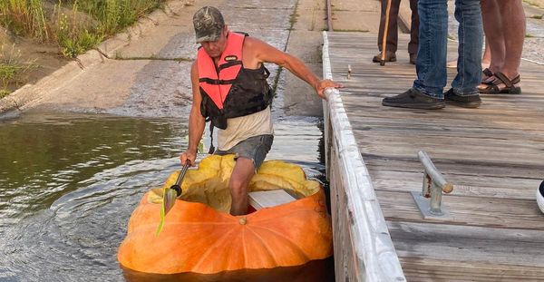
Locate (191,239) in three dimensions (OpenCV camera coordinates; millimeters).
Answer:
(-518, 637, 4406)

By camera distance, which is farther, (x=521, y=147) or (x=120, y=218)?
(x=120, y=218)

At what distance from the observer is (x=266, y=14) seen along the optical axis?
16.1 m

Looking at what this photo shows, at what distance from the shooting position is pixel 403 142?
4109mm

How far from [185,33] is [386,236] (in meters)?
11.7

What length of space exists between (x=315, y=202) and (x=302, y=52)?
307 inches

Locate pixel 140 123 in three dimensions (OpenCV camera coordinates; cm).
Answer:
(-162, -21, 839)

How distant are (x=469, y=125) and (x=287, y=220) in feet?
4.47

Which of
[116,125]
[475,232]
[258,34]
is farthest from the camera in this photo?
[258,34]

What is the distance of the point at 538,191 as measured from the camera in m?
2.99

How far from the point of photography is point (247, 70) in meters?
5.05

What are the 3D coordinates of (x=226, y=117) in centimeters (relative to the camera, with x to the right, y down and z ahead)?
(-35, -18, 515)

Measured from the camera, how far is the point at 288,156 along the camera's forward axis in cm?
721

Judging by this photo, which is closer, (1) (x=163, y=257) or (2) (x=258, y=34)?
(1) (x=163, y=257)

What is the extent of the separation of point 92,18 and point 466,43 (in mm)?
8976

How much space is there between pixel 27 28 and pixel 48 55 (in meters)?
0.83

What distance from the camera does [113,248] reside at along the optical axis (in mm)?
4973

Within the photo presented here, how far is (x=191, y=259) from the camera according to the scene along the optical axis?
14.4ft

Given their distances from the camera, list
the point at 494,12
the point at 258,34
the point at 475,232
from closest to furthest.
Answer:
the point at 475,232
the point at 494,12
the point at 258,34

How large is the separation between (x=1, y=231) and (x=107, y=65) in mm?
6041

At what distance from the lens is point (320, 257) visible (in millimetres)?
4645

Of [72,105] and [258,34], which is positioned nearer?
[72,105]

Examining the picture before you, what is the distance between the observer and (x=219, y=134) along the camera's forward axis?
5367 mm
